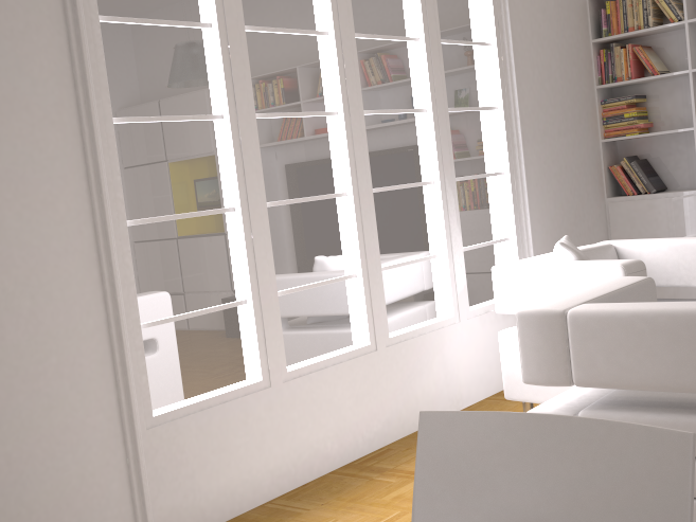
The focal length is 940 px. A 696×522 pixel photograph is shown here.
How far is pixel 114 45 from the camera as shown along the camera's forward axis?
363cm

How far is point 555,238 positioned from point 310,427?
2.71 m

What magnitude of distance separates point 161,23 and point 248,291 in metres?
1.19

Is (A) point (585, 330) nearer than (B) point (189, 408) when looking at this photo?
Yes

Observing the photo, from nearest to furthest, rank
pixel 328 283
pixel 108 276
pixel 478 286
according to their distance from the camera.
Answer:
pixel 108 276 → pixel 328 283 → pixel 478 286

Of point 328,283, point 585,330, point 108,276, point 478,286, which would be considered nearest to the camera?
point 585,330

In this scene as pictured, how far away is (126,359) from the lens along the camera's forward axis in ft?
11.5

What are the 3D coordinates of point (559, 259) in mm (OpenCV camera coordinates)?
(1062, -4, 4830)

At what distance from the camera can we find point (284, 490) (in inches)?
166

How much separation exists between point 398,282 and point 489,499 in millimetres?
3468

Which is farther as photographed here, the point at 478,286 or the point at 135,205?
the point at 478,286

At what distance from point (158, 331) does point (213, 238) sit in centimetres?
50

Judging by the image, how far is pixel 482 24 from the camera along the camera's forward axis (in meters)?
5.85

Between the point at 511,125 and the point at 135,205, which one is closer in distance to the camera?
the point at 135,205

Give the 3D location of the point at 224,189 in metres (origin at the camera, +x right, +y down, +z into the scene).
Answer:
(-0.54, -0.31, 4.06)

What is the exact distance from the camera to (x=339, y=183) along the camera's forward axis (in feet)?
15.4

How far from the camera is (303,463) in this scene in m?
4.32

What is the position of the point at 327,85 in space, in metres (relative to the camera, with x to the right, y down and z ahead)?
(-0.10, -0.87, 4.65)

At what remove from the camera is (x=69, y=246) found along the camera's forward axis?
11.0 feet

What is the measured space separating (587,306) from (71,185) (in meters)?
1.86

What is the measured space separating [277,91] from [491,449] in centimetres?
301

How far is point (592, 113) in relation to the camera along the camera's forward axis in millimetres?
6916

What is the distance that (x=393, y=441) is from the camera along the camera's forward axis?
488 centimetres
